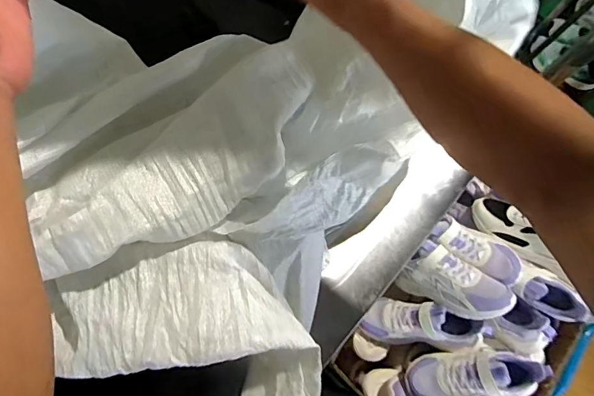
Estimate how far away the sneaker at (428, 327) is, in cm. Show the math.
Edges: (361, 319), (482, 330)
True size across the view: about 25.6 cm
Size in the image = sqrt((482 - 361)^2 + (330 - 319)^2) = 121 px
Focal length: about 410 px
Depth = focal length * true size / size in the image = 410 * 25.6 / 121 = 86.7 cm
